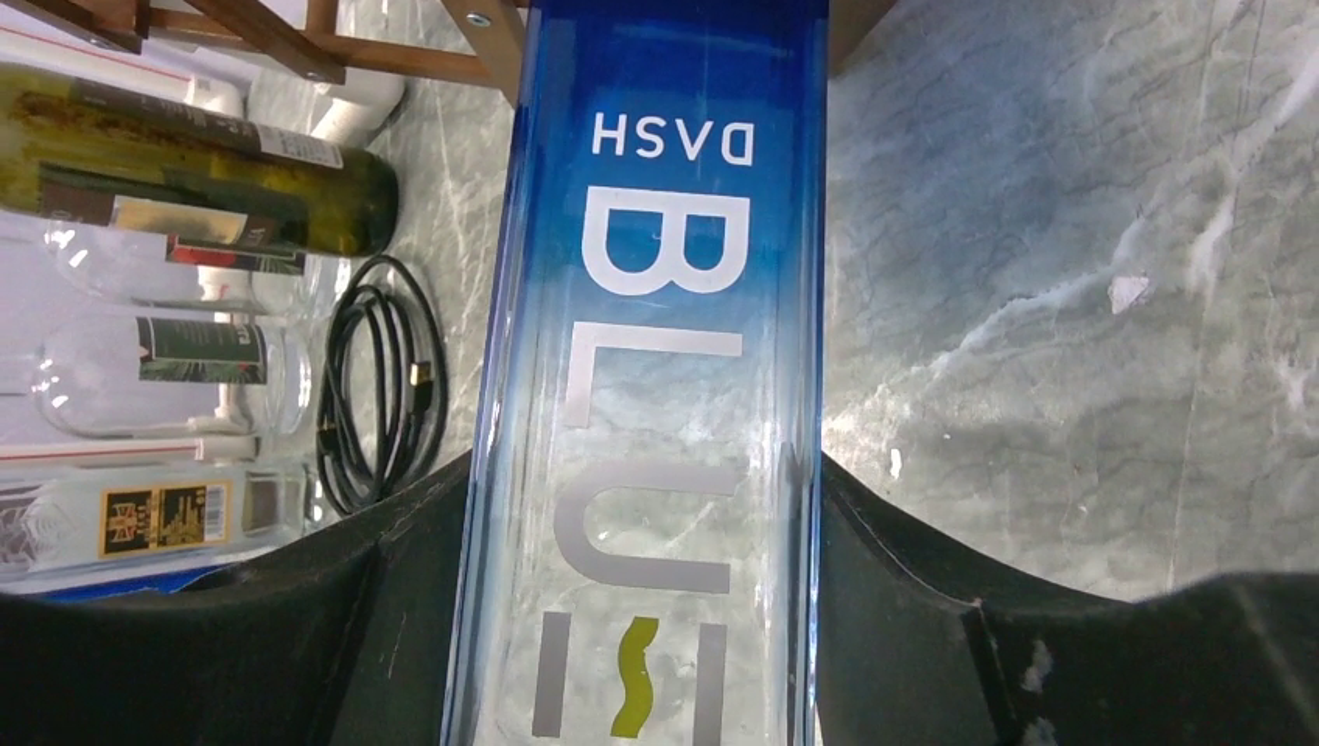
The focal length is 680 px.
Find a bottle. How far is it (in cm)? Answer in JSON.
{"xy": [122, 159], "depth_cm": 34.1}
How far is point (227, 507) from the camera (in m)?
0.479
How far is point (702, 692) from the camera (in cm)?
10.7
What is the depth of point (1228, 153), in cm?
14.9
